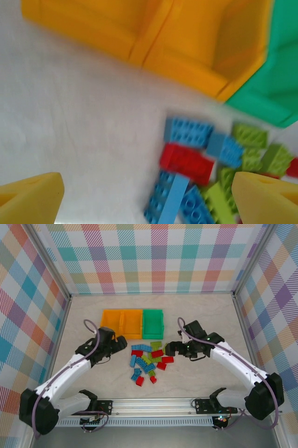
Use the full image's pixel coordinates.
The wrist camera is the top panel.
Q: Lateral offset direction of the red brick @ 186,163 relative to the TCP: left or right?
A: That's right.
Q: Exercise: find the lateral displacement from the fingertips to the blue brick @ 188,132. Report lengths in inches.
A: Best guess: 2.1 inches to the right.
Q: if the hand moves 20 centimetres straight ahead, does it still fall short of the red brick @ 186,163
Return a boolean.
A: false
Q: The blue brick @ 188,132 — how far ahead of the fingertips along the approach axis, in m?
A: 0.126 metres ahead.
